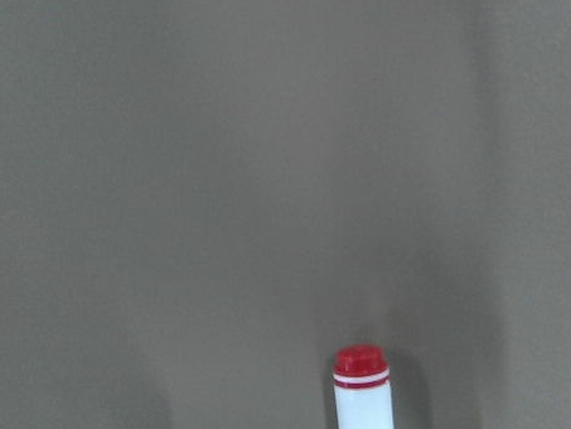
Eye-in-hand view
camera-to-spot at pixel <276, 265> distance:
17 centimeters
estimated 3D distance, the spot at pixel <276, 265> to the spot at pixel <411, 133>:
5 centimeters
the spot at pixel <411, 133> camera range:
16 centimeters
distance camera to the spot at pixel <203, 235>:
17 centimeters
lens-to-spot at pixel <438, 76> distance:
16 centimeters
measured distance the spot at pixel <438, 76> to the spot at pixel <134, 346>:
12 centimeters
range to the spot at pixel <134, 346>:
18 centimeters
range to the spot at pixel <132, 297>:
18 centimeters
